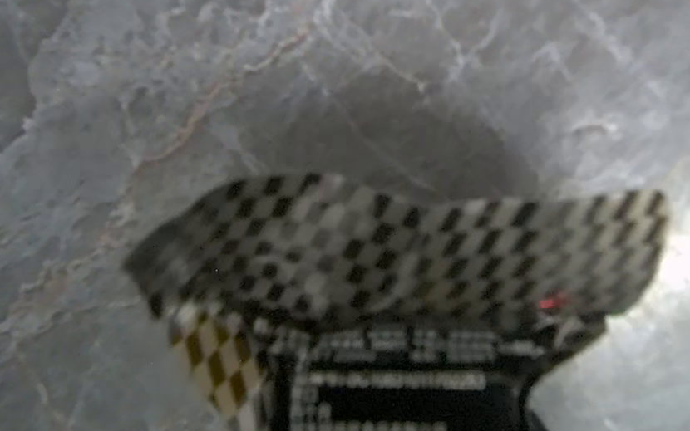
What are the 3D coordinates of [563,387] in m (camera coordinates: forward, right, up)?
(0.098, 0.038, -0.027)

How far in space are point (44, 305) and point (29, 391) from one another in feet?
0.05

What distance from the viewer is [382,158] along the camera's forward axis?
9.1 centimetres

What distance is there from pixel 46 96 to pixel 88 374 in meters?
0.05

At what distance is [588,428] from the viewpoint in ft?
0.33

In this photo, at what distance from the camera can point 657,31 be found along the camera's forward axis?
0.08 meters

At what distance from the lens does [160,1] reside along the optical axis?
87 millimetres

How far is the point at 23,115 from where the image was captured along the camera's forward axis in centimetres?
9.5

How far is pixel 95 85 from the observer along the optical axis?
92 mm

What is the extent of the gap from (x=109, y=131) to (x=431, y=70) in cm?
5.3

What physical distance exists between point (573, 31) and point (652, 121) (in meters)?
0.02

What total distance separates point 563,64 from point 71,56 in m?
0.08

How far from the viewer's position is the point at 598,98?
84mm

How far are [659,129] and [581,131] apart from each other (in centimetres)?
1.2

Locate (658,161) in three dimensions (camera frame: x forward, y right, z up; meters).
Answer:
(0.086, 0.051, 0.008)

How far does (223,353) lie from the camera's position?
0.283ft

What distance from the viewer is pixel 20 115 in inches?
3.74

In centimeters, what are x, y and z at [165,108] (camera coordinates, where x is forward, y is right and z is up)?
(9.2, -2.9, 1.7)
